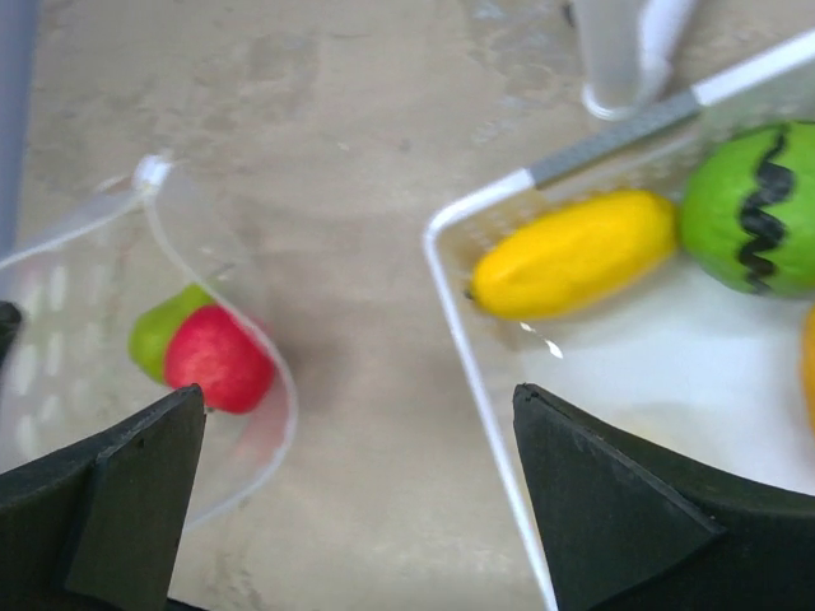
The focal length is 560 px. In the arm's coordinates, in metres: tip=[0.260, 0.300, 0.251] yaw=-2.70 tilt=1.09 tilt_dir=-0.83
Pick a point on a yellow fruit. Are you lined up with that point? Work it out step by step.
Yellow fruit: pixel (596, 242)
Where the gripper would land if it went straight down: (541, 417)
Gap right in the image ≈ 0.047 m
Gap up in the image ≈ 0.087 m
Image right, in the arm's axes = (cos(yaw), sin(yaw)) = (cos(-2.70), sin(-2.70)) = (-0.904, -0.427)
Image up, in the arm's axes = (-sin(yaw), cos(yaw)) = (0.427, -0.904)
Move = gap right · image right + gap up · image up = 0.047 · (-0.904, -0.427) + 0.087 · (0.427, -0.904) = (-0.005, -0.099) m
New position = tip + move = (0.260, 0.300) + (-0.005, -0.099) = (0.255, 0.201) m
Length of the move = √((-0.005)² + (-0.099)²) = 0.099 m
Lined up (within 0.02 m)? 0.099 ≥ 0.02, so no
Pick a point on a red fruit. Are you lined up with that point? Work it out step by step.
Red fruit: pixel (218, 359)
Where the gripper would land if it went straight down: (541, 417)
Gap right in the image ≈ -0.177 m
Gap up in the image ≈ 0.035 m
Image right, in the arm's axes = (cos(yaw), sin(yaw)) = (cos(-2.70), sin(-2.70)) = (-0.904, -0.427)
Image up, in the arm's axes = (-sin(yaw), cos(yaw)) = (0.427, -0.904)
Move = gap right · image right + gap up · image up = -0.177 · (-0.904, -0.427) + 0.035 · (0.427, -0.904) = (0.175, 0.044) m
New position = tip + move = (0.260, 0.300) + (0.175, 0.044) = (0.435, 0.344) m
Length of the move = √(0.175² + 0.044²) = 0.180 m
Lined up (within 0.02 m)? 0.180 ≥ 0.02, so no
